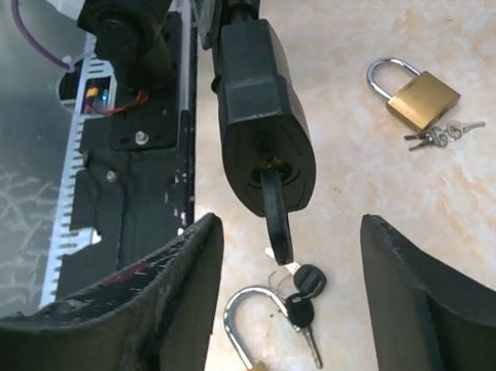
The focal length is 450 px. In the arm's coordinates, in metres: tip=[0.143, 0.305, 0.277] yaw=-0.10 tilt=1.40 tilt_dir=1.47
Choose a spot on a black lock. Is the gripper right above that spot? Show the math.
Black lock: pixel (269, 157)
Where the gripper would land: (295, 222)
Error right in the picture ≈ -0.008 m
Error up in the picture ≈ 0.012 m
Picture right, in the arm's axes = (cos(yaw), sin(yaw)) = (cos(-0.10), sin(-0.10)) = (0.995, -0.100)
Picture up, in the arm's axes = (-sin(yaw), cos(yaw)) = (0.100, 0.995)
Move = error right * picture right + error up * picture up = -0.008 * (0.995, -0.100) + 0.012 * (0.100, 0.995) = (-0.007, 0.013) m
Goal = tip + move = (0.143, 0.305) + (-0.007, 0.013) = (0.136, 0.318) m
Distance to move = sqrt((-0.007)^2 + 0.013^2) = 0.015 m
Lined up (within 0.02 m)? 0.015 < 0.02, so yes
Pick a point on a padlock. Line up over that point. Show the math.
Padlock: pixel (426, 97)
Where the gripper would land: (295, 222)
Error right in the picture ≈ 0.135 m
Error up in the picture ≈ 0.245 m
Picture right, in the arm's axes = (cos(yaw), sin(yaw)) = (cos(-0.10), sin(-0.10)) = (0.995, -0.100)
Picture up, in the arm's axes = (-sin(yaw), cos(yaw)) = (0.100, 0.995)
Move = error right * picture right + error up * picture up = 0.135 * (0.995, -0.100) + 0.245 * (0.100, 0.995) = (0.159, 0.230) m
Goal = tip + move = (0.143, 0.305) + (0.159, 0.230) = (0.302, 0.535) m
Distance to move = sqrt(0.159^2 + 0.230^2) = 0.280 m
Already lined up (within 0.02 m)? 0.280 >= 0.02, so no
